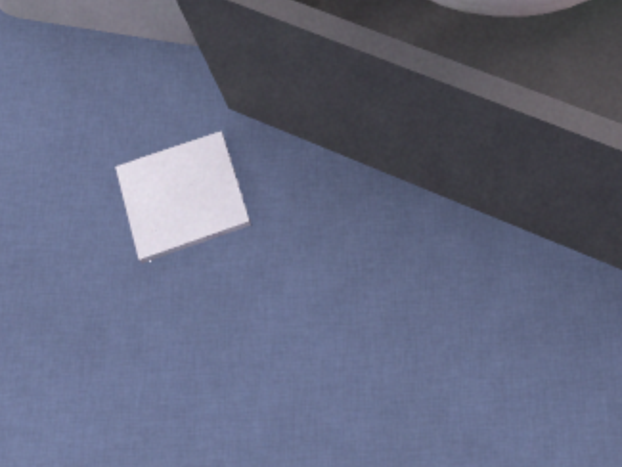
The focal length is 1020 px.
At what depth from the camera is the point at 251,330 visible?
0.553 m

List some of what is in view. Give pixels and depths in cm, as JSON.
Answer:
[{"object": "tile", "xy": [182, 198], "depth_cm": 58.9}]

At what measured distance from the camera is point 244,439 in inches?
20.78

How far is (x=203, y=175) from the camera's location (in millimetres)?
593

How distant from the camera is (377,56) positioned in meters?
0.468

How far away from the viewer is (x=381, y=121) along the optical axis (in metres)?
0.523

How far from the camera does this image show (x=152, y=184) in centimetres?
59.7

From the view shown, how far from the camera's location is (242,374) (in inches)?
21.38

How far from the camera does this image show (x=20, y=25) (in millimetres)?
670
